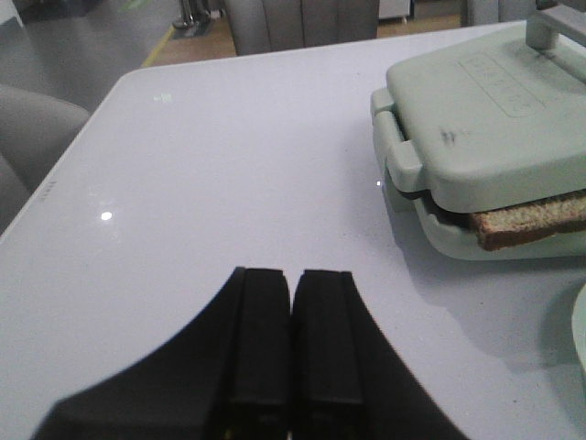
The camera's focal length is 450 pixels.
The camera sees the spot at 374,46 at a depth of 81.7 cm.
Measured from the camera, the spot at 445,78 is 42.9 cm away.
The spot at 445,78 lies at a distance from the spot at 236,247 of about 25.5 cm.
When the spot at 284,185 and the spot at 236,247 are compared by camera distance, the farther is the spot at 284,185.
